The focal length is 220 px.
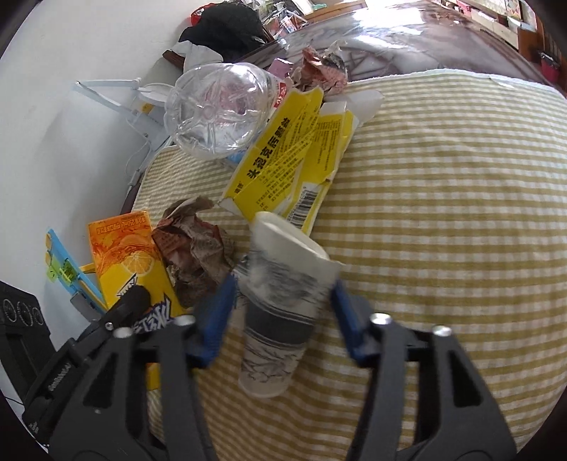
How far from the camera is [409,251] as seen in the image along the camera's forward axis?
11.3cm

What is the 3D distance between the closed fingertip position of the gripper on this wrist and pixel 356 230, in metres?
0.057

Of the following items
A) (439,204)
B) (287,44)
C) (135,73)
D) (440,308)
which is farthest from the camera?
(135,73)

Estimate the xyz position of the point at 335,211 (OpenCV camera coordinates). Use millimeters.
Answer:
(37, -8, 150)

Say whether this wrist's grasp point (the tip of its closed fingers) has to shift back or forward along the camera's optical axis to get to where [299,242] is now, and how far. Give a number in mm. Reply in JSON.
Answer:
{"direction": "back", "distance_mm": 29}

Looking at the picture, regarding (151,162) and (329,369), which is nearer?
(329,369)

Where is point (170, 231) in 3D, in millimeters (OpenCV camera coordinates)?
(-82, 6, 145)

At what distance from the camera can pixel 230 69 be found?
0.100m

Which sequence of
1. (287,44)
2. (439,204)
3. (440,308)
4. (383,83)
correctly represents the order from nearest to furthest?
(440,308)
(439,204)
(383,83)
(287,44)

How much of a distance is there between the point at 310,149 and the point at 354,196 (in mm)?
47

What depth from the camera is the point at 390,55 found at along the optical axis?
0.197 metres

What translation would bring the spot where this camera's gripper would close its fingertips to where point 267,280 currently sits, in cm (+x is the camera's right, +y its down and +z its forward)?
(-0.9, -1.0, -2.9)

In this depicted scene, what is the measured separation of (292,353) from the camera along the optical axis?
0.099m

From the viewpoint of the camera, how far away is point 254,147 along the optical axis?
0.496 feet

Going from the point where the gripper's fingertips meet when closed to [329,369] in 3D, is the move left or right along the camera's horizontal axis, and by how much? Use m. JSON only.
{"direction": "right", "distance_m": 0.026}

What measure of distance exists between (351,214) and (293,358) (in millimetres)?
98

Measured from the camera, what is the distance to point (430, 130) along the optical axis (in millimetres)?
133

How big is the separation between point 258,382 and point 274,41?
719 millimetres

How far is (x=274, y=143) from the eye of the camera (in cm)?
15.4

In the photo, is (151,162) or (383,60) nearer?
(383,60)

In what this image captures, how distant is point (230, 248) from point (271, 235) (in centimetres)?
8.9

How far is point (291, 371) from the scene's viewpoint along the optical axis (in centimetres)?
10.1

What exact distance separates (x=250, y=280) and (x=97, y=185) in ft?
1.982

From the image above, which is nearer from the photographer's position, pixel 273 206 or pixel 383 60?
pixel 273 206

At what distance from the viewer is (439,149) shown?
12.4 cm

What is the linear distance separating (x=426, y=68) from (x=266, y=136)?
0.205 meters

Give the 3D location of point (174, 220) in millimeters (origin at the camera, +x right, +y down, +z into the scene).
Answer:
(-80, -3, 146)
